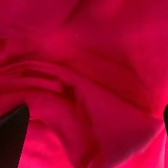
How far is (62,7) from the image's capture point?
13.1 cm

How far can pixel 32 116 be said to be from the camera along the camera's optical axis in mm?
157

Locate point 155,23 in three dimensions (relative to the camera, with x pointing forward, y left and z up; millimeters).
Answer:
(136, -43, 36)

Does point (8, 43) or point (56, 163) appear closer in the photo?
point (8, 43)

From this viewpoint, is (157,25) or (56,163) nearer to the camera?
(157,25)

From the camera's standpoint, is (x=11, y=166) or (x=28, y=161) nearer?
(x=11, y=166)

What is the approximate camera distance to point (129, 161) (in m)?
0.179

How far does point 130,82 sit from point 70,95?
0.040 m

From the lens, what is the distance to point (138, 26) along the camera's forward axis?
0.449 ft

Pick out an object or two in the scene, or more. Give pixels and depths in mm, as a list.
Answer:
- tee [71,57]: 149 mm

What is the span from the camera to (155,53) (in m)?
0.144

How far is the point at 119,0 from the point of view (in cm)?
13.5

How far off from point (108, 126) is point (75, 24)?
0.217 ft

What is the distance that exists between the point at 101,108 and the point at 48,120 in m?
0.037

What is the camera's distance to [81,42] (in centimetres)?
14.4

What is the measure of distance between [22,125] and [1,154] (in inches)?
1.15

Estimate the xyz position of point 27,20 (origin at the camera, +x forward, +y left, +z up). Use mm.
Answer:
(131, 31, 36)

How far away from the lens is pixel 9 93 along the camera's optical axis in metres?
0.152
